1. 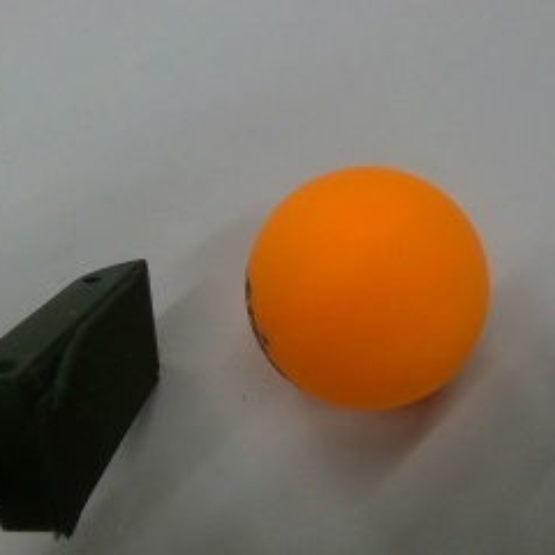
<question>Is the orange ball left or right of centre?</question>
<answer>right</answer>
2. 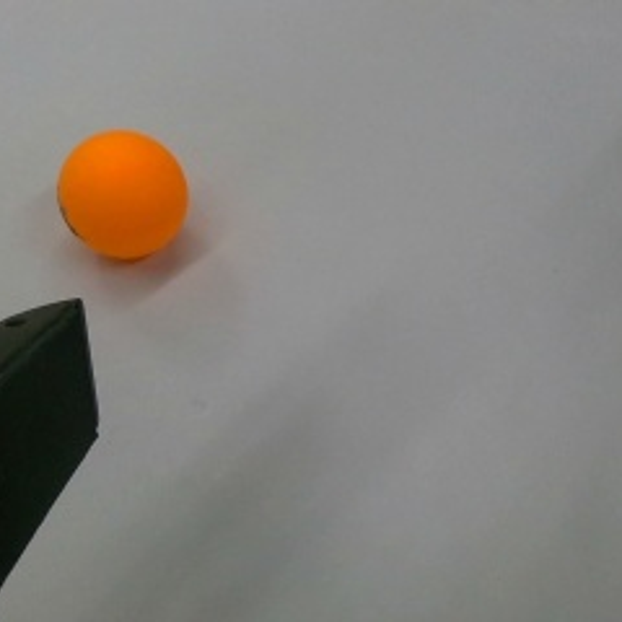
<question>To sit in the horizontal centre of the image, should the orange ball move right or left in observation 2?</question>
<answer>right</answer>
